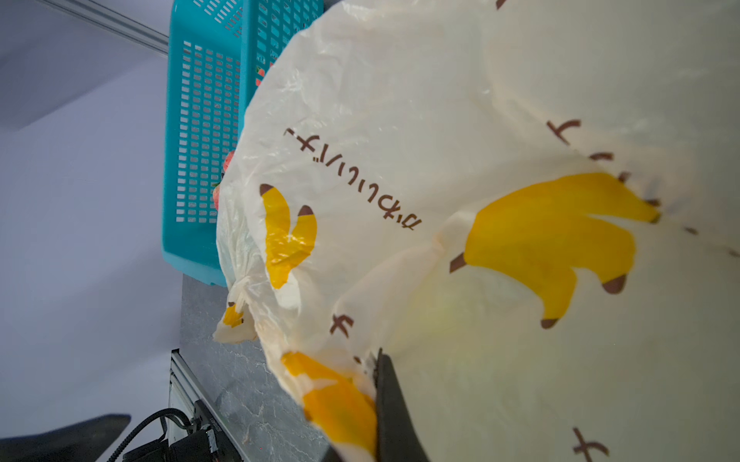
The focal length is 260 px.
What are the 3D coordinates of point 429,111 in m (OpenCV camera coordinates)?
(0.029, -0.055, 0.137)

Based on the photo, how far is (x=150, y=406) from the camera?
25.78 inches

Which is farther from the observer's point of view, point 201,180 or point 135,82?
point 135,82

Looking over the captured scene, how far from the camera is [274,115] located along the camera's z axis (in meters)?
0.147

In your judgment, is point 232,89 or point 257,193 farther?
point 232,89

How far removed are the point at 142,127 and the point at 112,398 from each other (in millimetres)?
600

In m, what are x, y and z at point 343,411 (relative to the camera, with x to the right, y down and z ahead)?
(-0.008, 0.046, 0.067)

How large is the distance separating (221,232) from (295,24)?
8.83 inches

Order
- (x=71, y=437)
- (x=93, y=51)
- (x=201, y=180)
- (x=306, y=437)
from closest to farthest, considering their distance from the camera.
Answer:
(x=71, y=437)
(x=306, y=437)
(x=201, y=180)
(x=93, y=51)

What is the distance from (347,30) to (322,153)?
0.203 feet

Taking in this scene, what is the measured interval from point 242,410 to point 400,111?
0.503 m

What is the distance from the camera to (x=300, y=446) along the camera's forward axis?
32.3 centimetres

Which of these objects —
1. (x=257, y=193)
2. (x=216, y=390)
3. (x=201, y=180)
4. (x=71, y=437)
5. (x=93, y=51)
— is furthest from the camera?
(x=93, y=51)

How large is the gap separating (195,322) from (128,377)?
237 millimetres

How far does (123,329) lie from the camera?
2.001ft

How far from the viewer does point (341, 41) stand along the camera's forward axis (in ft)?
0.453

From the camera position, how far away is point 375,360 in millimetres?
86

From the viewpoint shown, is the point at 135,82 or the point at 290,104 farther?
the point at 135,82

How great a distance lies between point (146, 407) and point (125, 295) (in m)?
0.280

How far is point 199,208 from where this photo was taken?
39.4cm

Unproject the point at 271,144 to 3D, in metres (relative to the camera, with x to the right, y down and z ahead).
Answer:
(-0.058, -0.041, 0.145)

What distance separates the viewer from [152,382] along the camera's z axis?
65.6 centimetres

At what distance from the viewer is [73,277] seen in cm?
54.5
